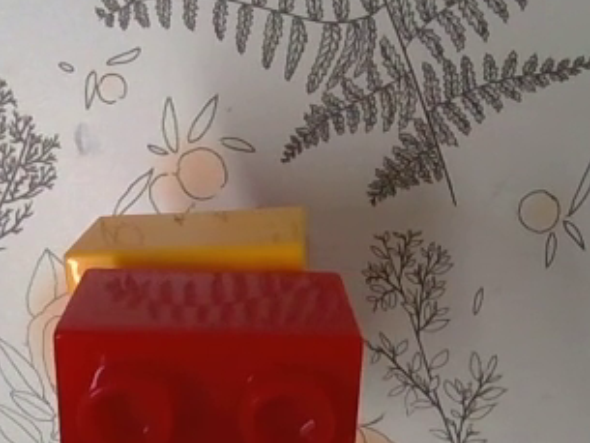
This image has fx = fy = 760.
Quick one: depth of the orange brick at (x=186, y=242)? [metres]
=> 0.107 metres
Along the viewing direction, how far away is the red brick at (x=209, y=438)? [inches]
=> 3.2 inches
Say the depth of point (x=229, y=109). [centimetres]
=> 14.9 centimetres
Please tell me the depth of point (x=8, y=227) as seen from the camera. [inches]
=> 6.1 inches
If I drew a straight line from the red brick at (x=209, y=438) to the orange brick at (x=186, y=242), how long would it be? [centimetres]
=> 3.3 centimetres
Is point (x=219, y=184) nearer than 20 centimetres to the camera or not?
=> yes
